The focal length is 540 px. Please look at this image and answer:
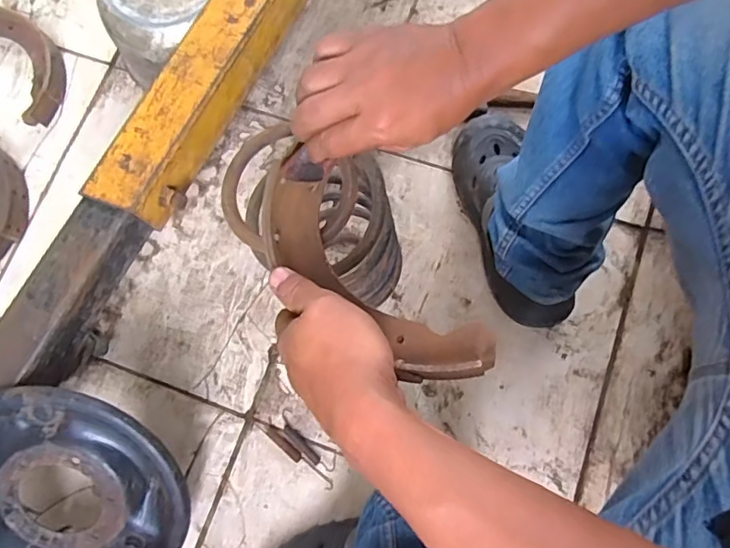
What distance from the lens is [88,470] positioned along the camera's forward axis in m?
0.576

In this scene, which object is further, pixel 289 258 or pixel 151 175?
pixel 151 175

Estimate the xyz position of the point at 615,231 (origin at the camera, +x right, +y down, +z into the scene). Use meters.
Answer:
(0.332, -0.056, 0.716)

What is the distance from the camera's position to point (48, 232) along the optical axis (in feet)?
2.455

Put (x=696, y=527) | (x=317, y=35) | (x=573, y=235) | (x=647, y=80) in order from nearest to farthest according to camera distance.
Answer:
1. (x=696, y=527)
2. (x=647, y=80)
3. (x=573, y=235)
4. (x=317, y=35)

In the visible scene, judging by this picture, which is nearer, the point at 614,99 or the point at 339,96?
the point at 339,96

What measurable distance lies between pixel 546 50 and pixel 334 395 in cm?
23.6

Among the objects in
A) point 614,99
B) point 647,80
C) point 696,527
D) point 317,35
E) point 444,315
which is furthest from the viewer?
point 317,35

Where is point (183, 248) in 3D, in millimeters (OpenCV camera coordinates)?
(-249, -36, 741)

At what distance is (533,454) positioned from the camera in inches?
26.07

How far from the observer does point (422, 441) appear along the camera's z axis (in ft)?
0.896

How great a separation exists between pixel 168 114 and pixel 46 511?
0.503 meters

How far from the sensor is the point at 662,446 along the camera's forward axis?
0.362m

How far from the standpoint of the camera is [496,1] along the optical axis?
325mm

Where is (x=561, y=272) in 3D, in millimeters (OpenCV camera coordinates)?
(215, -2, 590)

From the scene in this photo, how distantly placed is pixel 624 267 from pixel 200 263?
564 mm

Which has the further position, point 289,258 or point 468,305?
point 468,305

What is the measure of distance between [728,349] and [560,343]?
1.138 feet

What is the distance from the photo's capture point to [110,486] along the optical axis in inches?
23.13

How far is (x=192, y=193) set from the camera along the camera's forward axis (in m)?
0.758

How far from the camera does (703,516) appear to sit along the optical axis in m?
0.302

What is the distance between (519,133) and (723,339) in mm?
418

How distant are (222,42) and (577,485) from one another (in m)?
0.668
